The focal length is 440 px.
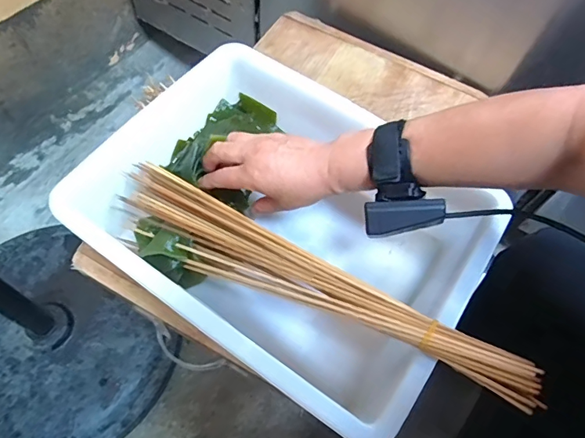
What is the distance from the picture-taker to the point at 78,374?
28.08 inches

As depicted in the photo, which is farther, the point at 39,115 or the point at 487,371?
the point at 39,115

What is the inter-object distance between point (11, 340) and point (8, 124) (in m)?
0.444

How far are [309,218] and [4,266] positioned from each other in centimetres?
61.4

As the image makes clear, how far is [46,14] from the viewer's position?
0.857 metres

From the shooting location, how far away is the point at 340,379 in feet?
1.422

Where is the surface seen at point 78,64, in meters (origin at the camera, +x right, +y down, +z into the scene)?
(-0.478, -0.347, 0.987)

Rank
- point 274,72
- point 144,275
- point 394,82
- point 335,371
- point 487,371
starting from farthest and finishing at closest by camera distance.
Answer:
point 394,82, point 274,72, point 335,371, point 144,275, point 487,371

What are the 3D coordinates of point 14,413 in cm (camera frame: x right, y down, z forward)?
(-42.9, 30.1, 68.1)

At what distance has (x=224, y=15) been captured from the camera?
859 millimetres

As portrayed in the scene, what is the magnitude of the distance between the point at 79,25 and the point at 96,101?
6.53 inches

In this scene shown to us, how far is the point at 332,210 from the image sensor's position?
0.523 m

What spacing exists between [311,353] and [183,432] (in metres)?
0.411

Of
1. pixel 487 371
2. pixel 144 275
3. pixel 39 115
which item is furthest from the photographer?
pixel 39 115

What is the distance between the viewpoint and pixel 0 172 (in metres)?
0.909

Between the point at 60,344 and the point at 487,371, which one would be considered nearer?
the point at 487,371

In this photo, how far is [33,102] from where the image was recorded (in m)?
0.924

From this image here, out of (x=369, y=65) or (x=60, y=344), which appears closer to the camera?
(x=369, y=65)

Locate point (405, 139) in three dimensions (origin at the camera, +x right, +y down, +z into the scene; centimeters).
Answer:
(9.5, -6.7, 37.1)

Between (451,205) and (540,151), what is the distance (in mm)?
141

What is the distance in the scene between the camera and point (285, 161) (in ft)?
1.372

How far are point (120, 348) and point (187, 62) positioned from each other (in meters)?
0.736

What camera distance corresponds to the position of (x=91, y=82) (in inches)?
40.63
